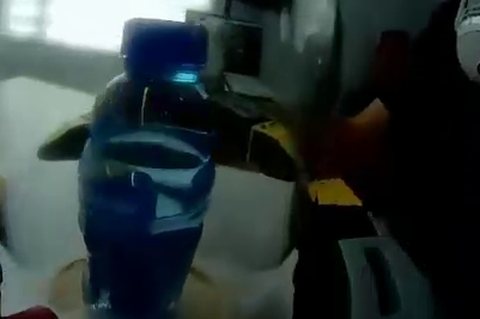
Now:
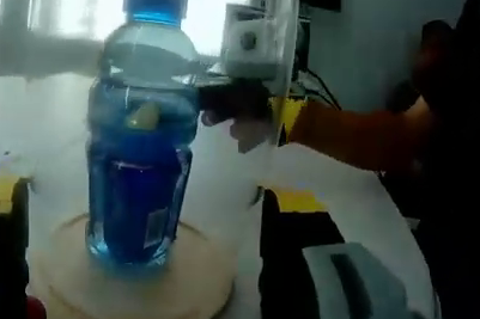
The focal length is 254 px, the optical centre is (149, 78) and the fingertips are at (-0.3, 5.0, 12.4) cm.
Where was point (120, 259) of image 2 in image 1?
[125, 316]
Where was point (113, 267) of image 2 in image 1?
out of view
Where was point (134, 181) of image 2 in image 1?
[146, 248]
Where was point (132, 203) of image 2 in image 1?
[144, 271]
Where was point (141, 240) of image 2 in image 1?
[153, 304]
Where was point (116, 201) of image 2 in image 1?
[125, 269]
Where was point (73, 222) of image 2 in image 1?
[70, 267]
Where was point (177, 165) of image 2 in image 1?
[197, 230]
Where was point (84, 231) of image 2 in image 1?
[81, 279]
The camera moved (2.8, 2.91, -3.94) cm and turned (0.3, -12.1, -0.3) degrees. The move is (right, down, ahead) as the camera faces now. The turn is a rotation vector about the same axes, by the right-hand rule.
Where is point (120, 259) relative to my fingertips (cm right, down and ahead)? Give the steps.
In image 1: (125, 316)
Lens distortion: too large to triangulate
Depth by eye ≈ 15.0 cm
Right of the camera ≈ -2.1 cm
Down from the camera ≈ 13.3 cm
Offset = (right, down, depth) - fingertips = (-2.1, 13.3, 15.0) - (-0.3, 5.0, 12.4) = (-1.8, 8.3, 2.6) cm
Between the fingers? no
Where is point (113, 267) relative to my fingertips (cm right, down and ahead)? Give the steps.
In image 1: out of view, so can't triangulate
Depth by eye ≈ 16.0 cm
Right of the camera ≈ -2.9 cm
Down from the camera ≈ 15.1 cm
Offset = (right, down, depth) - fingertips = (-2.9, 15.1, 16.0) - (-0.3, 5.0, 12.4) = (-2.6, 10.1, 3.6) cm
Between the fingers? no
